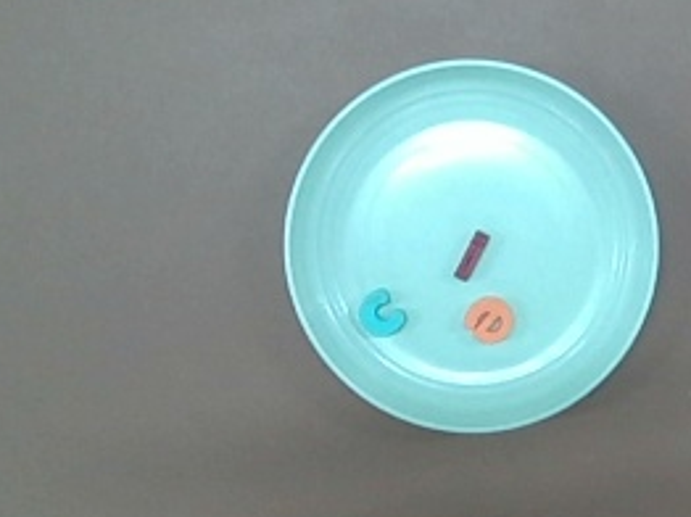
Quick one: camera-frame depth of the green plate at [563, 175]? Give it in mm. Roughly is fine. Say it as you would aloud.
Five hundred forty-seven millimetres

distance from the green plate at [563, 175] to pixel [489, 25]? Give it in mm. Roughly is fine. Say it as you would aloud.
Ninety millimetres

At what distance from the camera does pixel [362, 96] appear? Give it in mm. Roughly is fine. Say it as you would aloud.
Five hundred forty millimetres

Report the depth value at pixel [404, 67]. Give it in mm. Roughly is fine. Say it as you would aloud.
Five hundred sixty millimetres

